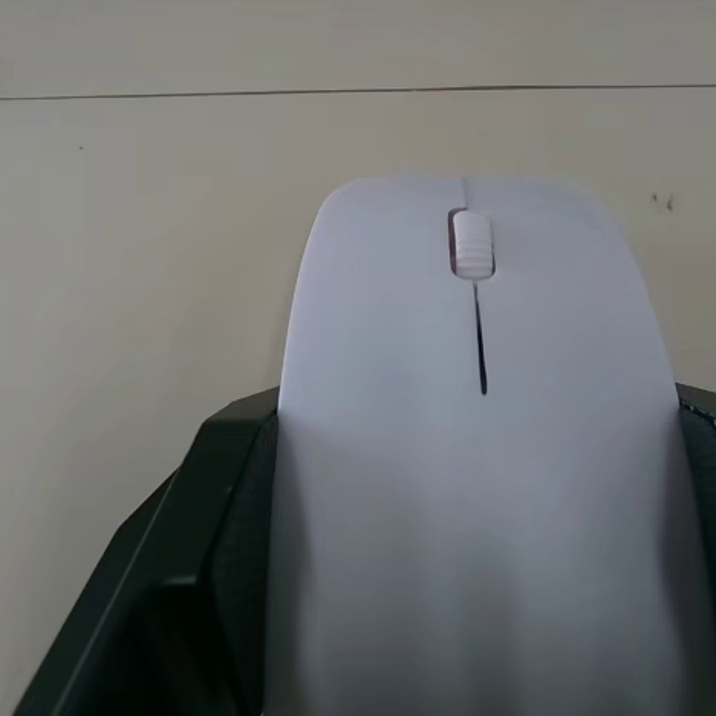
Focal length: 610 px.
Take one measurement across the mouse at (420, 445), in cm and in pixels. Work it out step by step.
Physical size ~ 5.4 cm
Opposite edges: (277, 445), (681, 445)
Size in the image = 681 - 277 = 404 px
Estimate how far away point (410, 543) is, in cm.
7.2
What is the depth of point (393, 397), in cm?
8.1
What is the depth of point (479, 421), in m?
0.080
